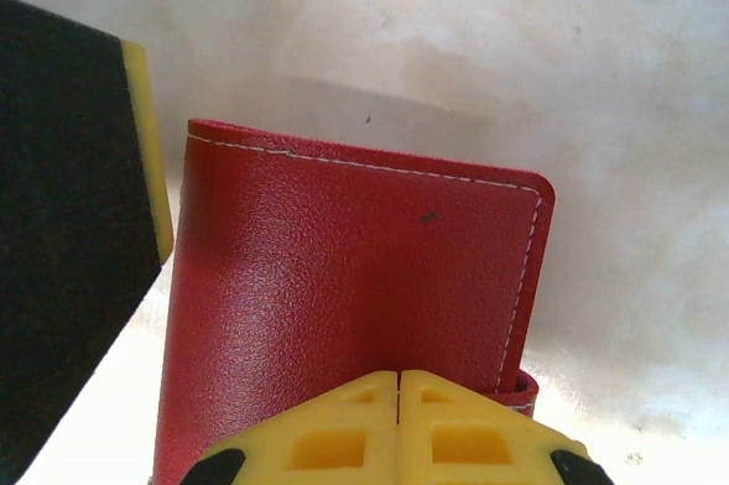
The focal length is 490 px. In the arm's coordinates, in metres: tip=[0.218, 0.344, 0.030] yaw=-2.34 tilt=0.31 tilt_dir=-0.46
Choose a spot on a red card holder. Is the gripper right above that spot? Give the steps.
Red card holder: pixel (334, 264)
Going straight down, the gripper lands at: (407, 346)
Gap right in the image: about -0.012 m
Gap up in the image: about 0.026 m
Image right, in the arm's axes = (cos(yaw), sin(yaw)) = (cos(-2.34), sin(-2.34)) = (-0.696, -0.718)
Image up, in the arm's axes = (-sin(yaw), cos(yaw)) = (0.718, -0.696)
Move = gap right * image right + gap up * image up = -0.012 * (-0.696, -0.718) + 0.026 * (0.718, -0.696) = (0.027, -0.009) m
Goal = tip + move = (0.218, 0.344) + (0.027, -0.009) = (0.245, 0.335) m
Distance to move = sqrt(0.027^2 + (-0.009)^2) = 0.028 m
Lined up (within 0.02 m)? 0.028 >= 0.02, so no
